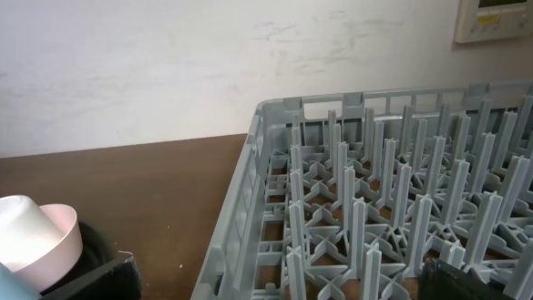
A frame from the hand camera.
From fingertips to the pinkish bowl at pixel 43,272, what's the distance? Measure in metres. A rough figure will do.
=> 0.31 m
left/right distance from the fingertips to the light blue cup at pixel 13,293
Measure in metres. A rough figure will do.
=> left by 0.21 m
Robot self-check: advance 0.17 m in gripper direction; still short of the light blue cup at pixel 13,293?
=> no
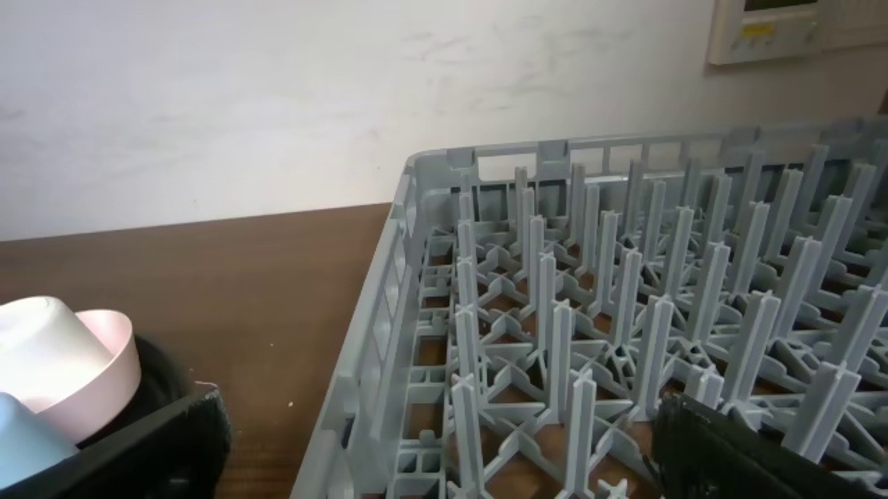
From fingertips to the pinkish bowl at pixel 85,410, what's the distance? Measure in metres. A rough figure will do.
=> 0.31 m
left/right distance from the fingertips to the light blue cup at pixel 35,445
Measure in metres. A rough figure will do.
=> left by 0.21 m
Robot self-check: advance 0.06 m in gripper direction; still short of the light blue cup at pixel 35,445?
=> yes
